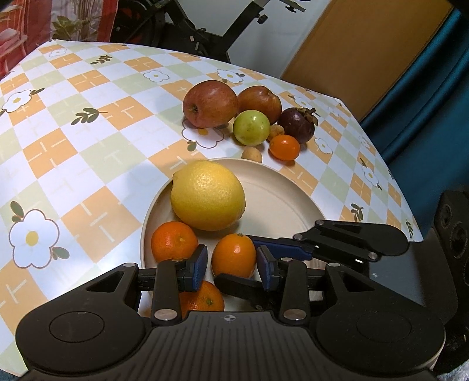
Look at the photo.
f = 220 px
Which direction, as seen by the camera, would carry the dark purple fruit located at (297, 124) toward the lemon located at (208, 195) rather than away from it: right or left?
left

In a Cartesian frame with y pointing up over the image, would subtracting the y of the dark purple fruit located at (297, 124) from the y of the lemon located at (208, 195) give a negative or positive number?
negative

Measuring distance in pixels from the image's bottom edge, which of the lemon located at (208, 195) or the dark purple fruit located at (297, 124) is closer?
the lemon

